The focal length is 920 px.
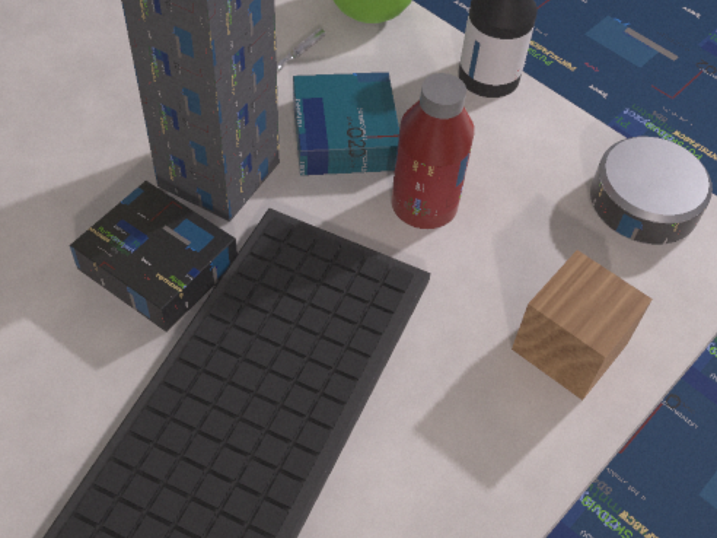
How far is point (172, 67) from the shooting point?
1.912 feet

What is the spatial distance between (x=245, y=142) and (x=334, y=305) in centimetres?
13.2

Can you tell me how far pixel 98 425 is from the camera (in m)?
0.591

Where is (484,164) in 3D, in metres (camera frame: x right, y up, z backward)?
(0.101, 0.084, -0.734)

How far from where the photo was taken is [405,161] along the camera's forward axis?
646mm

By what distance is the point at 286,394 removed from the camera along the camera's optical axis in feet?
1.950

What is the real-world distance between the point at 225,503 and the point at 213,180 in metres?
0.229

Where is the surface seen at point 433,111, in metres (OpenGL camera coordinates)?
(0.050, 0.104, -0.609)

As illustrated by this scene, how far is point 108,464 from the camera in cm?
55.9

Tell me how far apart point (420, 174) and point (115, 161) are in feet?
0.800

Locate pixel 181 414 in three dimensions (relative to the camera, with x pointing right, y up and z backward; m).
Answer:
(-0.110, -0.091, -0.579)

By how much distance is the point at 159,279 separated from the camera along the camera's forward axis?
0.620 metres

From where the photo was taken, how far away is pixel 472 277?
67.0 centimetres

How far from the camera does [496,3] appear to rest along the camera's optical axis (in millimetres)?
711

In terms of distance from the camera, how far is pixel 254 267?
0.646m
